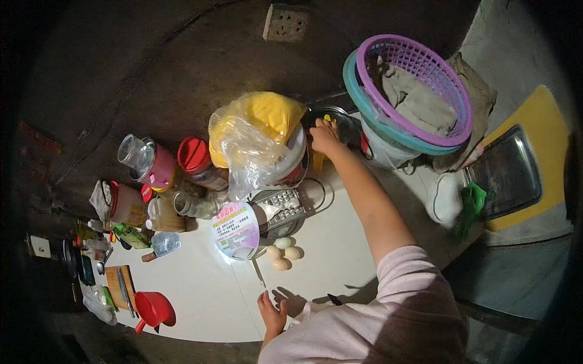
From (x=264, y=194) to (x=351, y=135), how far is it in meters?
0.343

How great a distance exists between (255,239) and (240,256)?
10.5 cm

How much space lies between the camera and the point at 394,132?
30.4 cm

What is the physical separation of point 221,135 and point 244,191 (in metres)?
0.137

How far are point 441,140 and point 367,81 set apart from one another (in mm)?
187

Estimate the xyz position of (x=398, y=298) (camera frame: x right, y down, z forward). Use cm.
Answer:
(12.7, 14.9, 16.7)

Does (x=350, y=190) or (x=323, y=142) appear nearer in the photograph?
(x=350, y=190)

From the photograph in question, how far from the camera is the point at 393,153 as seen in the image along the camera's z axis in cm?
45.9

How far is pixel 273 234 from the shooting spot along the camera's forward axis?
57.2cm

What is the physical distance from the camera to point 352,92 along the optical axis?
34.4 centimetres

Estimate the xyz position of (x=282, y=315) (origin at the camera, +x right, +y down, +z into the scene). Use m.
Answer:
(-0.036, 0.391, 0.419)

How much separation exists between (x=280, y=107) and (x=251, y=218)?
0.334 m

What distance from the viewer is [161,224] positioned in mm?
567

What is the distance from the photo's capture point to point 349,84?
13.79 inches

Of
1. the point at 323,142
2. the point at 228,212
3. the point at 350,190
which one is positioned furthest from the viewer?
the point at 228,212

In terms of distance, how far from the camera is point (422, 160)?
60.3 cm

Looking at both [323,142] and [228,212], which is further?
[228,212]

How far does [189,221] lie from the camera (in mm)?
637

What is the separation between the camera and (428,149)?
0.962ft

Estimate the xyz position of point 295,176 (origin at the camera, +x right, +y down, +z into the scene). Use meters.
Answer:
(-0.001, -0.004, 0.614)

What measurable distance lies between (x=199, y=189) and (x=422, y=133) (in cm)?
69.4

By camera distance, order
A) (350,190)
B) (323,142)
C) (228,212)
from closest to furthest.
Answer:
(350,190)
(323,142)
(228,212)

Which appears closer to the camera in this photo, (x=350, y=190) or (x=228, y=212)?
(x=350, y=190)
